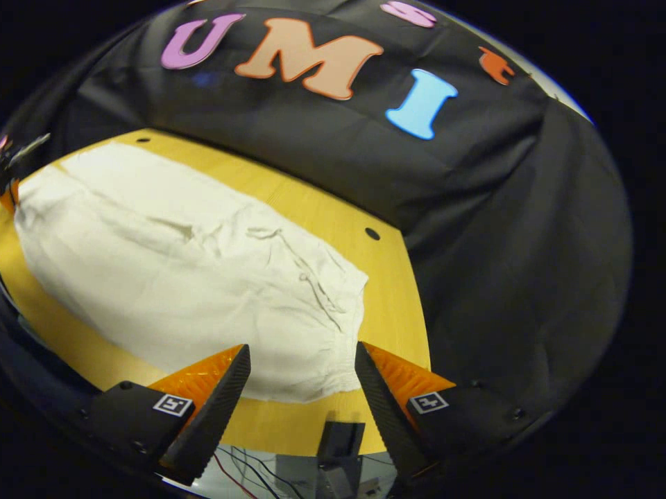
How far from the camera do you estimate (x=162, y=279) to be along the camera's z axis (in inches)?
9.10

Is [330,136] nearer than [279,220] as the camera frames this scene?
No

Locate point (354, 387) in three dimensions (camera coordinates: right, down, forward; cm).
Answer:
(3.8, 21.3, 25.2)

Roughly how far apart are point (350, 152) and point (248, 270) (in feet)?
1.647

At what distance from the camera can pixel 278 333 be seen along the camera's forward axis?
26.5 cm

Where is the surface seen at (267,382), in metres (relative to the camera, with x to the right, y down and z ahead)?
(-0.070, 0.175, 0.208)

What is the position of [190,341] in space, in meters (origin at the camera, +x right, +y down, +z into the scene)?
(-0.162, 0.122, 0.199)

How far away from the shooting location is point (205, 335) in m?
0.215

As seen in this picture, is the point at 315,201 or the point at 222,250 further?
the point at 315,201

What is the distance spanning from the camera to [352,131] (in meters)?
0.562

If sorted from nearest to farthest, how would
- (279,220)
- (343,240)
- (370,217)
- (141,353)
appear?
1. (141,353)
2. (279,220)
3. (343,240)
4. (370,217)

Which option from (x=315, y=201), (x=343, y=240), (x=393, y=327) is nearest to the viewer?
(x=393, y=327)

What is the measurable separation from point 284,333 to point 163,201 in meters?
0.343

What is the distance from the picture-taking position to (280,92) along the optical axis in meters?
0.469

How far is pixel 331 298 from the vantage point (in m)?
0.350

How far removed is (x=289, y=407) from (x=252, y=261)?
0.252 meters

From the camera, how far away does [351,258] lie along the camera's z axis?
483 millimetres

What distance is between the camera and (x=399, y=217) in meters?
0.773

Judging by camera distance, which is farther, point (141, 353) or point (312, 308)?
point (312, 308)

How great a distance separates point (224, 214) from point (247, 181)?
0.192 metres

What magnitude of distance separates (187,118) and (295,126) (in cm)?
37.4

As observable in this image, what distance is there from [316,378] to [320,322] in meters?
0.093

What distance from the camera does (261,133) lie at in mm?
563
